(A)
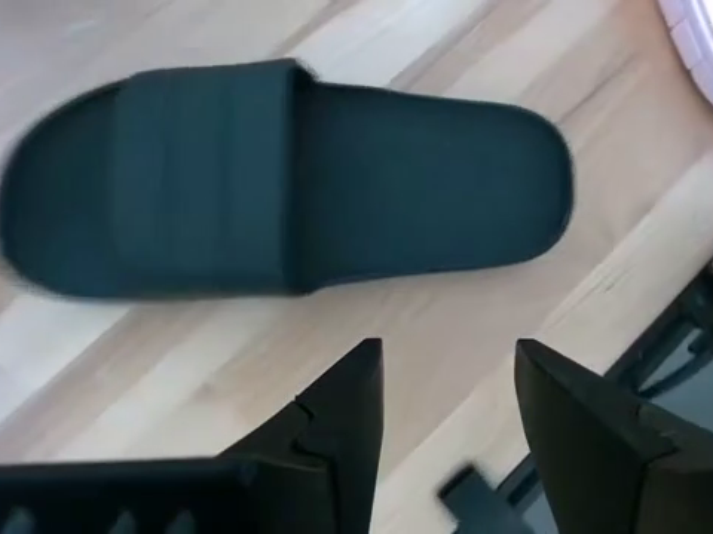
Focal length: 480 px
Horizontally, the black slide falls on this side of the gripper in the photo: left
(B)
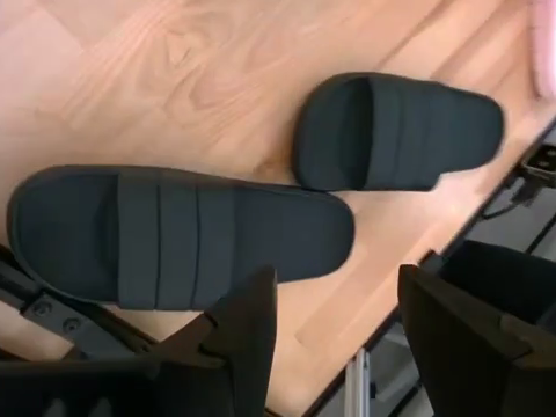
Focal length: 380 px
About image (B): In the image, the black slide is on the right.
